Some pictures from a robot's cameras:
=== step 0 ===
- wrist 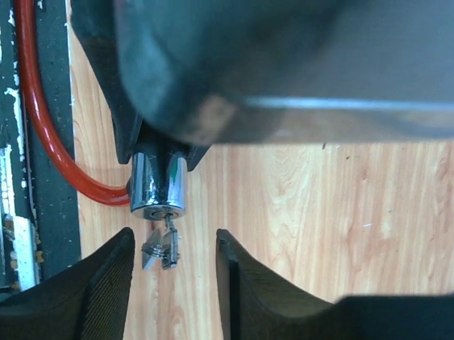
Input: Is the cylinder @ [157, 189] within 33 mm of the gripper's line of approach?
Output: yes
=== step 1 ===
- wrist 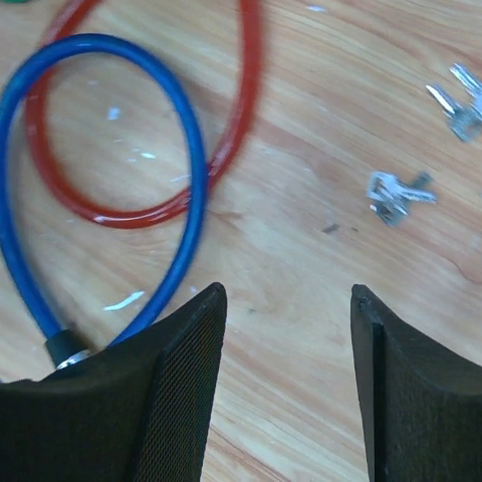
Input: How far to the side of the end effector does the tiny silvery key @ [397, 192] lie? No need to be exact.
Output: right by 62 mm
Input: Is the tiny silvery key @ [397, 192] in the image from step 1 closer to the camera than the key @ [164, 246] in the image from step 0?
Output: no
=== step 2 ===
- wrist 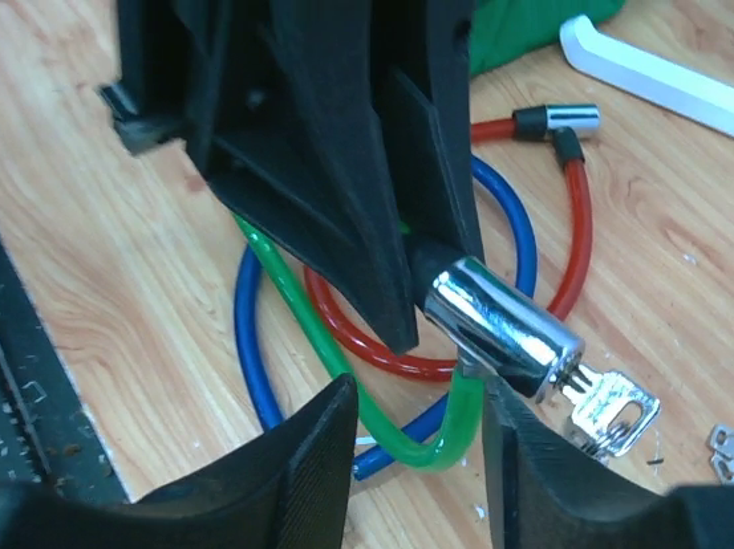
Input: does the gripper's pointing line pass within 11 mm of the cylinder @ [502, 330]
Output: no
